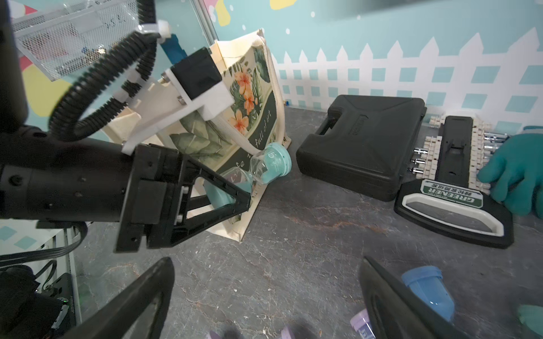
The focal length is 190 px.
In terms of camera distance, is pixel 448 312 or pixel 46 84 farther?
pixel 46 84

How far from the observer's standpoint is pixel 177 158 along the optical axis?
0.140 m

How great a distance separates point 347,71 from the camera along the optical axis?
0.516 meters

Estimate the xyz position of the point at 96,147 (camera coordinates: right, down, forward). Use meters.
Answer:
(-0.115, -0.010, 0.128)

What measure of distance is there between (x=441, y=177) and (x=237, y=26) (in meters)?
0.705

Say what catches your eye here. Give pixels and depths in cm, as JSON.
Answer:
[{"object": "canvas bag", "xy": [252, 117], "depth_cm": 33.5}, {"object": "blue hourglass", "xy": [428, 290], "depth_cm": 21.8}]

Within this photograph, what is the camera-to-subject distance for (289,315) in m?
0.267

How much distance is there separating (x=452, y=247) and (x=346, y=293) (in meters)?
0.160

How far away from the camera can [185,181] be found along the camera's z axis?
0.142 meters

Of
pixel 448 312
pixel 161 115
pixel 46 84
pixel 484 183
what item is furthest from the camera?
pixel 46 84

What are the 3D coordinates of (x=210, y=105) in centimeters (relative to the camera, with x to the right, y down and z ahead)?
(-4.9, -4.8, 16.5)

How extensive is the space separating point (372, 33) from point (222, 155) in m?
0.427

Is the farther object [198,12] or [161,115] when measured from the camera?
[198,12]

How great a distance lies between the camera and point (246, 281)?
0.316 m

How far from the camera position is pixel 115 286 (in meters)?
0.385

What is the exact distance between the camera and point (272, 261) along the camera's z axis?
32.5 cm

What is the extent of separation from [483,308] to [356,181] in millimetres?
197

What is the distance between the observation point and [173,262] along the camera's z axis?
38.2 centimetres
